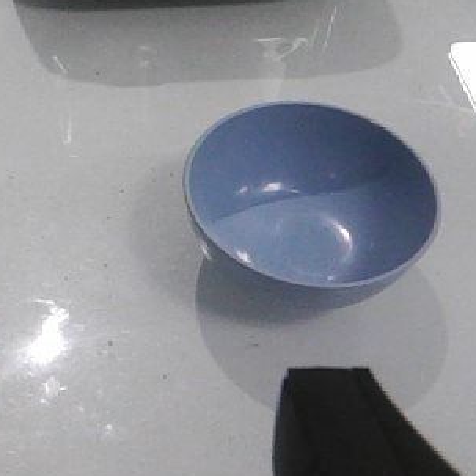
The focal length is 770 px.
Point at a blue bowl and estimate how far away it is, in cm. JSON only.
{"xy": [308, 198], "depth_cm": 46.8}
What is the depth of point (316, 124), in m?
0.46
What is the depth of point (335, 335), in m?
0.42
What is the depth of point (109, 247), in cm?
45.4
